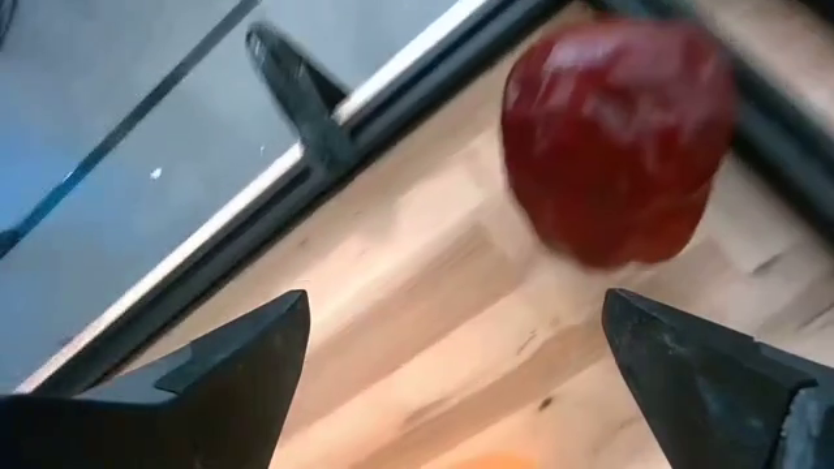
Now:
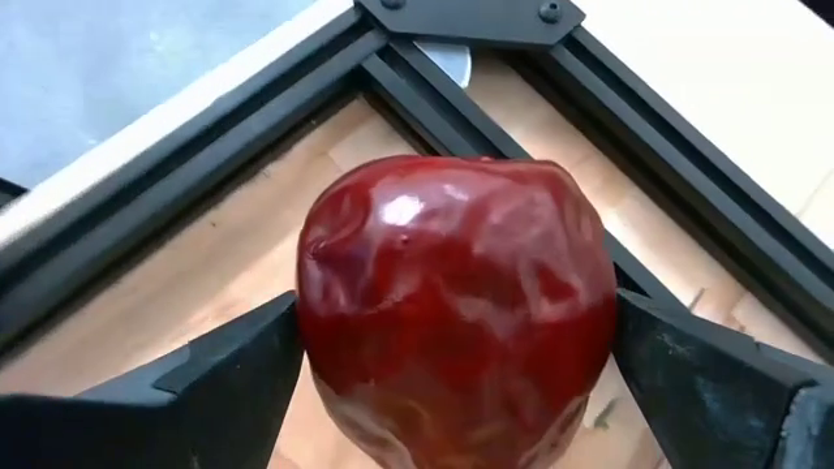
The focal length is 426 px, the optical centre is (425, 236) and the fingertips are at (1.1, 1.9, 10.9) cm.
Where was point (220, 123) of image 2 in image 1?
[477, 25]
